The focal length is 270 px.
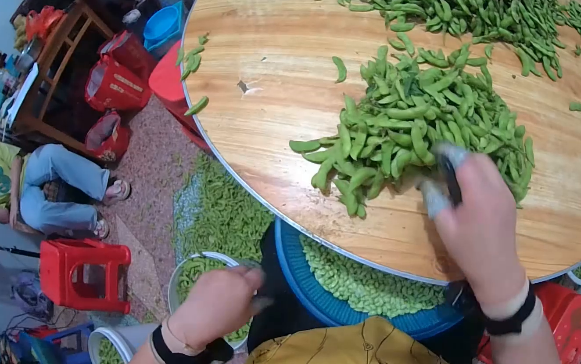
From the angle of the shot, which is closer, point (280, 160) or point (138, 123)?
point (280, 160)

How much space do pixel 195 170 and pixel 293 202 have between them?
109.2 cm

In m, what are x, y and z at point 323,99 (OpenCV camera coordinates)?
(0.043, -0.112, 0.356)

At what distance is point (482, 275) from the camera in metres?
0.174

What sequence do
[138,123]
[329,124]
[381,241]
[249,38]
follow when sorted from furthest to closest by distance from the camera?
[138,123], [249,38], [329,124], [381,241]

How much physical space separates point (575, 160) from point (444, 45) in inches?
11.47

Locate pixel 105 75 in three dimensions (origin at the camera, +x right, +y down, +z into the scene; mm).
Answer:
(-1083, -587, 1185)

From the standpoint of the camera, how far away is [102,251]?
1160 mm

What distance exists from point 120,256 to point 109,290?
211 millimetres

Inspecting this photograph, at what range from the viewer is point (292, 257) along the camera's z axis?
475mm

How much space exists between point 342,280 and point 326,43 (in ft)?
1.391

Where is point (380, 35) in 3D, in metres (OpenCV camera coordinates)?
(0.134, -0.233, 0.366)

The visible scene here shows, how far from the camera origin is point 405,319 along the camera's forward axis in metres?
0.430

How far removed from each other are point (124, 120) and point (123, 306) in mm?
1147

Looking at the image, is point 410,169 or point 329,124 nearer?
point 410,169

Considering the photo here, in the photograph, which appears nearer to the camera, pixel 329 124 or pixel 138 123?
pixel 329 124

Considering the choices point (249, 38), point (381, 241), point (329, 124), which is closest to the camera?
point (381, 241)

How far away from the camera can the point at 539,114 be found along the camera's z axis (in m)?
0.270

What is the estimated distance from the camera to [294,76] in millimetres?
376

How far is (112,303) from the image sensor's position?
3.865 feet

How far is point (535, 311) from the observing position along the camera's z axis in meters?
0.155

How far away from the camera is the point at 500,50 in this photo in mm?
313

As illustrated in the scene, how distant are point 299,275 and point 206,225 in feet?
2.794
